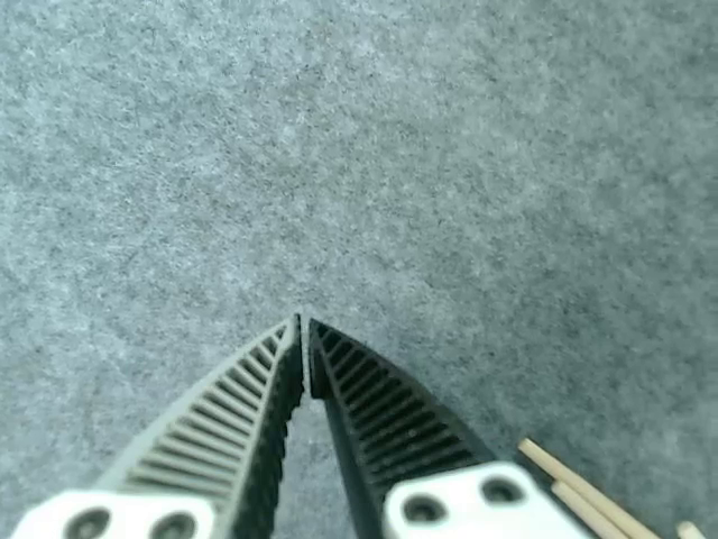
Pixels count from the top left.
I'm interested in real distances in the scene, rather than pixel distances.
As the crow flies, the spot at pixel (x=445, y=125) to the spot at pixel (x=588, y=121) is 0.05 meters.
The 3D distance between the spot at pixel (x=358, y=319) and the spot at pixel (x=594, y=413) comes to 0.08 meters.
Seen from the camera, the spot at pixel (x=358, y=319) lies at a depth of 0.15 meters.
Relative to the camera, the spot at pixel (x=686, y=472) sits at a depth of 0.16 meters.
By my estimate, the spot at pixel (x=647, y=334) is 0.16 meters from the camera.
Looking at the spot at pixel (x=588, y=121) and the spot at pixel (x=342, y=408), the camera sits closer to the spot at pixel (x=342, y=408).
